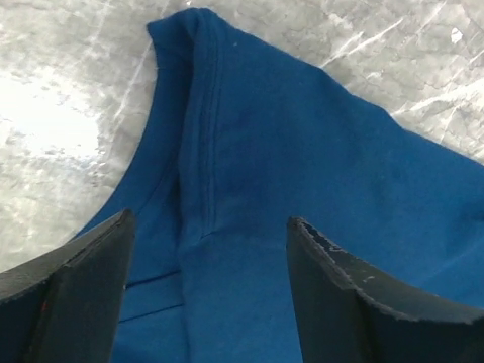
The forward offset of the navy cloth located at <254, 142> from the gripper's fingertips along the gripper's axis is 0.062m.
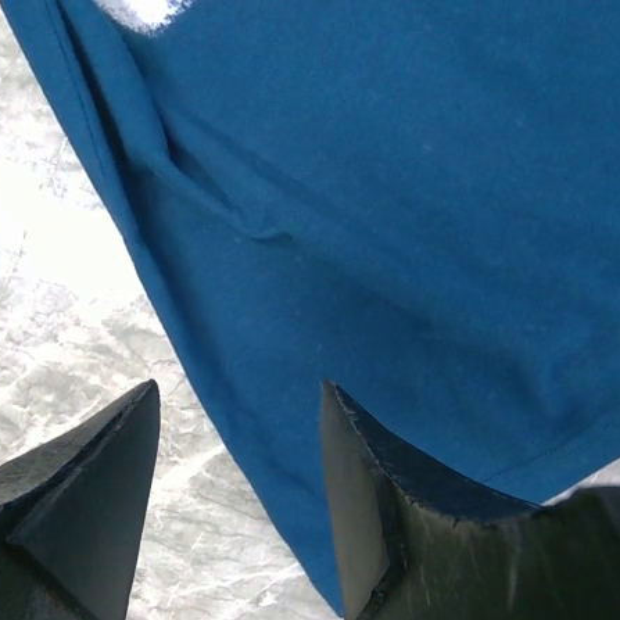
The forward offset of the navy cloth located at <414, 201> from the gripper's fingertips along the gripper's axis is 0.096m.
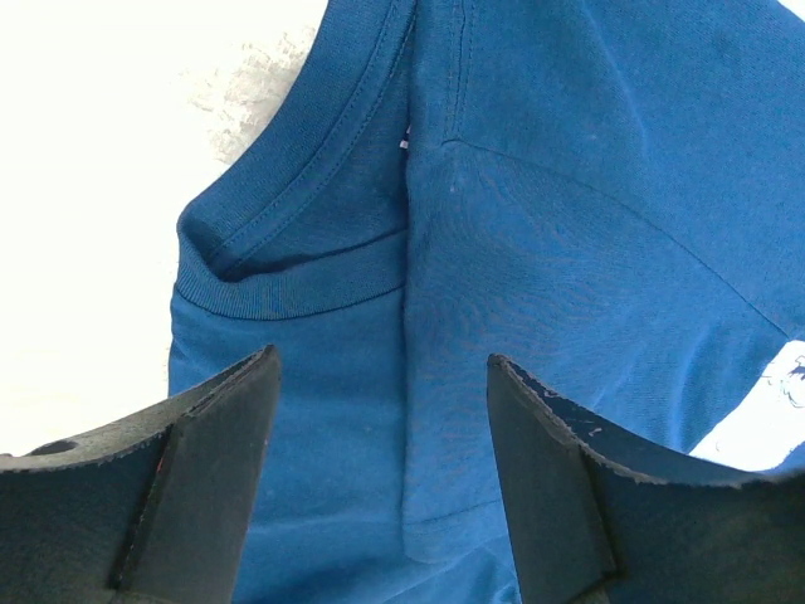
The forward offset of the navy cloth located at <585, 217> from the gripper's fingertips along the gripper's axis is 0.074m.
